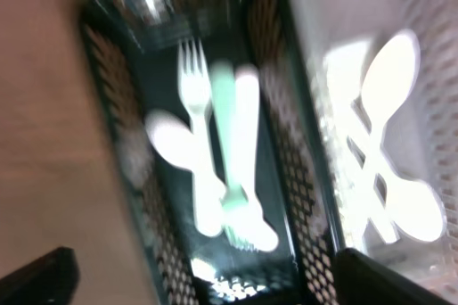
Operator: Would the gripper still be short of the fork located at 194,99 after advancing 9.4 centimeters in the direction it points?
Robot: Yes.
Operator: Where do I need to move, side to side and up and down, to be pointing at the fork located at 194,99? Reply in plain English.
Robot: 0.6 centimeters to the left and 0.7 centimeters up, roughly.
